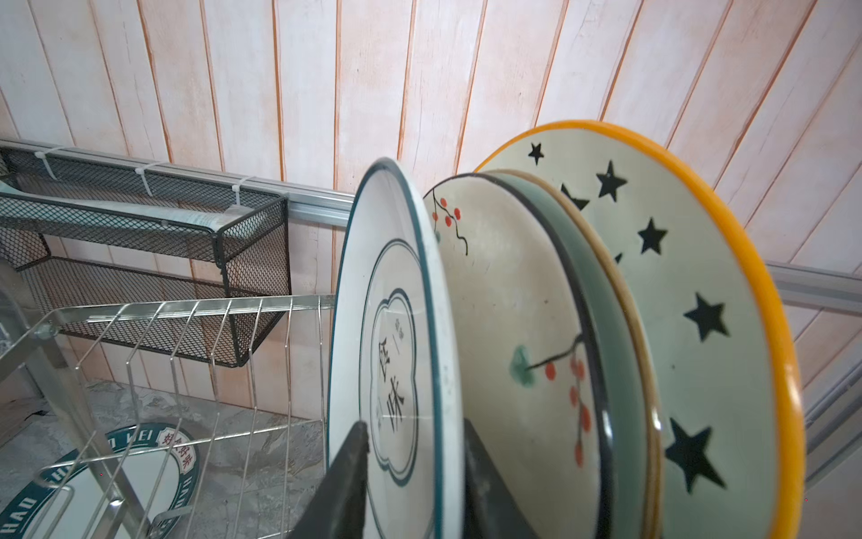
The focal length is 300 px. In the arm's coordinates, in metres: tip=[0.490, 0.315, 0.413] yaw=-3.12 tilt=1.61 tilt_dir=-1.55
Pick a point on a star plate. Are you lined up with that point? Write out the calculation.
Star plate: pixel (700, 260)
Going straight down, the gripper lands at: (415, 437)
Error right in the image ~ 0.080 m
Error up in the image ~ 0.016 m
Image right, in the arm's axes = (cos(yaw), sin(yaw)) = (cos(-3.12), sin(-3.12)) = (-1.000, -0.022)
Image up, in the arm's axes = (-sin(yaw), cos(yaw)) = (0.022, -1.000)
Move = error right * image right + error up * image up = 0.080 * (-1.000, -0.022) + 0.016 * (0.022, -1.000) = (-0.080, -0.018) m
Target = tip + move = (0.490, 0.315) + (-0.080, -0.018) = (0.410, 0.297) m
Distance to move = sqrt((-0.080)**2 + (-0.018)**2) = 0.082 m
Lined up (within 0.02 m)? 0.082 >= 0.02, so no
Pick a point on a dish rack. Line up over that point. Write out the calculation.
Dish rack: pixel (185, 308)
Going straight down, the gripper lands at: (415, 437)
Error right in the image ~ -0.181 m
Error up in the image ~ 0.141 m
Image right, in the arm's axes = (cos(yaw), sin(yaw)) = (cos(-3.12), sin(-3.12)) = (-1.000, -0.022)
Image up, in the arm's axes = (-sin(yaw), cos(yaw)) = (0.022, -1.000)
Move = error right * image right + error up * image up = -0.181 * (-1.000, -0.022) + 0.141 * (0.022, -1.000) = (0.184, -0.137) m
Target = tip + move = (0.490, 0.315) + (0.184, -0.137) = (0.674, 0.178) m
Distance to move = sqrt(0.184**2 + (-0.137)**2) = 0.229 m
Lined up before moving (within 0.02 m)? 0.229 >= 0.02, so no
